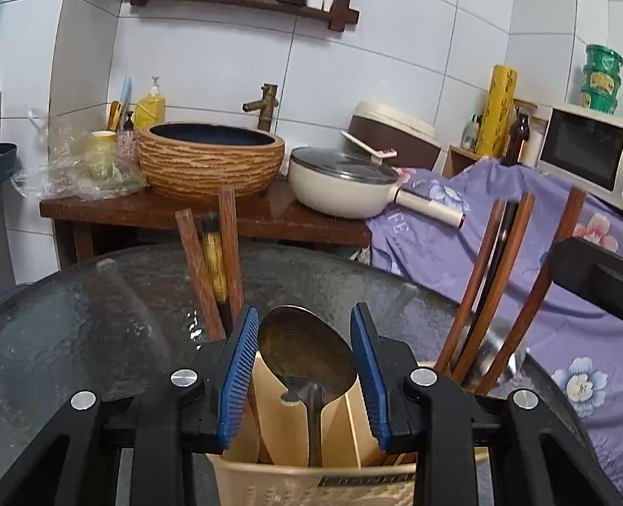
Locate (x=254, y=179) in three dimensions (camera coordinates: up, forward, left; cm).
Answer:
(16.8, 77.6, 13.2)

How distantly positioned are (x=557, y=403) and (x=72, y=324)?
64.6cm

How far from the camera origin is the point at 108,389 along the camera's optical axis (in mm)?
288

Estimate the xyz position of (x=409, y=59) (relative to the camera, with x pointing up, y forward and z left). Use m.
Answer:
(0.689, 1.070, -0.359)

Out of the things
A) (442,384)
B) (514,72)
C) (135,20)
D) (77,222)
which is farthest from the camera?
(514,72)

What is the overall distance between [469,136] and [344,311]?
41.51 inches

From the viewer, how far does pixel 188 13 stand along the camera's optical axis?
85.1cm

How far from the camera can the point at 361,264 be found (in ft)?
2.147

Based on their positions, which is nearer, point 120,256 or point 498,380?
point 498,380

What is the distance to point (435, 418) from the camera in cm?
6.7

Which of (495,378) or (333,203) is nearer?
(495,378)

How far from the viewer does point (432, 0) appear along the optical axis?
0.969 metres

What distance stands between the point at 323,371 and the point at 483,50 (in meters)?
1.457

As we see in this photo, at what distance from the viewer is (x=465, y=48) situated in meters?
1.079

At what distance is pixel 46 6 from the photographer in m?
0.443

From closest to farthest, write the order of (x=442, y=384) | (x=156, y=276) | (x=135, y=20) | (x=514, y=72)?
(x=442, y=384), (x=156, y=276), (x=135, y=20), (x=514, y=72)

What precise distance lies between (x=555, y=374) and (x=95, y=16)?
4.711ft

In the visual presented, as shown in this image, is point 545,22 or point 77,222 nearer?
point 77,222

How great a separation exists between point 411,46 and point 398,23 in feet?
0.330

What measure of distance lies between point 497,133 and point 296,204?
792 mm

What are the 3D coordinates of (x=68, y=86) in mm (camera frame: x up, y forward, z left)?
(402, 628, 610)

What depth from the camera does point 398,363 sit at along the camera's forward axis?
0.295 feet

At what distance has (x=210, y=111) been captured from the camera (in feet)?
3.354
